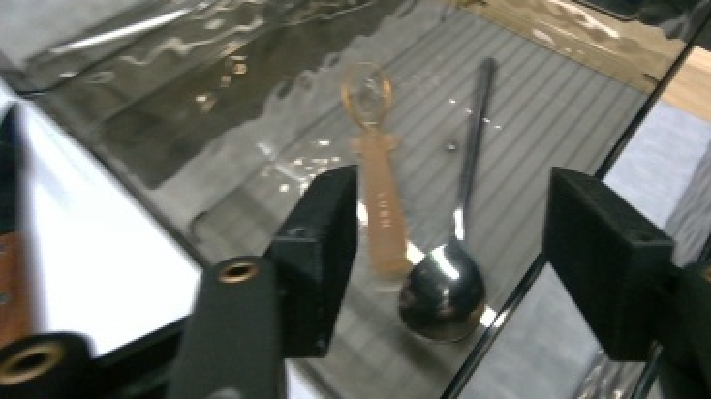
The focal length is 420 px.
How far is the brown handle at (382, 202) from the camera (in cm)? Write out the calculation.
Physical size ≈ 1.6 cm
Edge pixels: (367, 205), (397, 201)
Size in pixels = √((397 - 367)² + (205 - 201)²) = 30 px
Depth = focal length × physical size / size in pixels = 420 × 1.6 / 30 = 22.4 cm
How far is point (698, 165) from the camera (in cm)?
22.9
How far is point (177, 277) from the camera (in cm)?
19.9
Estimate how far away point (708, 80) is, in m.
0.255
